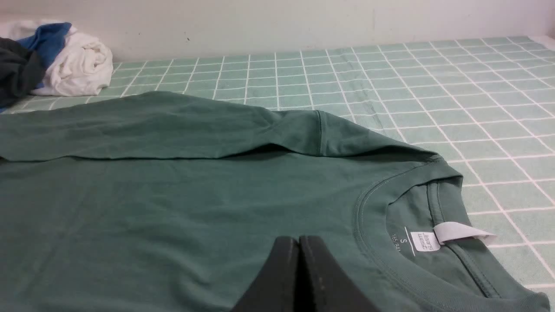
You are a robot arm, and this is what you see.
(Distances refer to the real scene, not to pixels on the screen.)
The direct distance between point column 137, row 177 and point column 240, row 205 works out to 12.6 cm.
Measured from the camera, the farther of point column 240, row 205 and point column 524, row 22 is point column 524, row 22.
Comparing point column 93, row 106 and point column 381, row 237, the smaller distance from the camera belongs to point column 381, row 237.
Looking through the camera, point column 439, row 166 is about 40.2 cm away.
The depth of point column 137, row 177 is 42.1 cm.
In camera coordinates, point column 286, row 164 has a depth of 43.2 cm.
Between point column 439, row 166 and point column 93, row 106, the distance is 46.9 cm.
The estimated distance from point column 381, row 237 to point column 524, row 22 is 65.5 cm.
